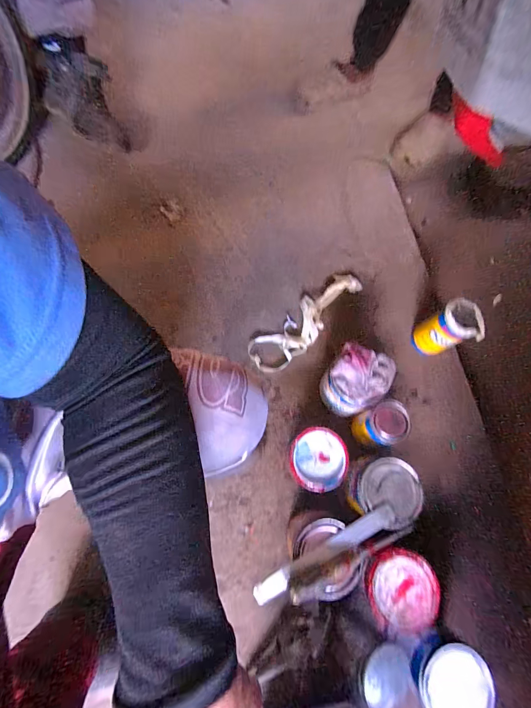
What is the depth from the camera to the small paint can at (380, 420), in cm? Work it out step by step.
Edge pixels: (351, 422), (410, 422)
Actual span across the line of sight ≈ 11.0 cm
Apparent span = 410 − 351 = 59 px
Focal length ≈ 320 px
Distance = focal length × actual span / apparent span = 320 × 11.0 / 59 = 59.7 cm
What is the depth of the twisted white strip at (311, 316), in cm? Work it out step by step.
Edge pixels: (253, 365), (357, 278)
Actual span across the line of sight ≈ 31.2 cm
Apparent span = √((357 − 253)² + (365 − 278)²) = 136 px
Distance = focal length × actual span / apparent span = 320 × 31.2 / 136 = 73.4 cm
